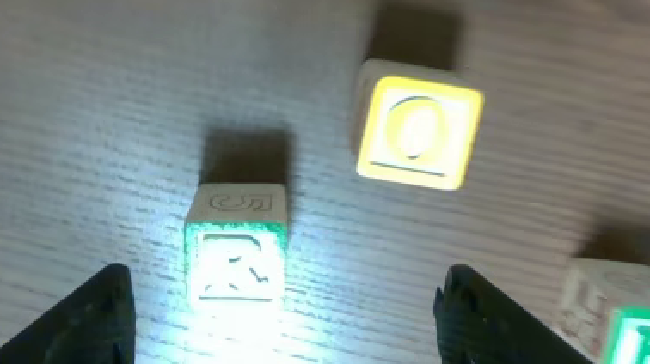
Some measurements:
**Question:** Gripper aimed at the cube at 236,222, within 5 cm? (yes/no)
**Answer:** Yes.

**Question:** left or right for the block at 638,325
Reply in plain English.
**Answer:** Right!

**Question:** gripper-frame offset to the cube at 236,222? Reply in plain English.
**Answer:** It's 1.2 cm to the left, 3.1 cm down and 5.9 cm forward.

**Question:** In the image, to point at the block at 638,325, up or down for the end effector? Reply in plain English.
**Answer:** Shift down.

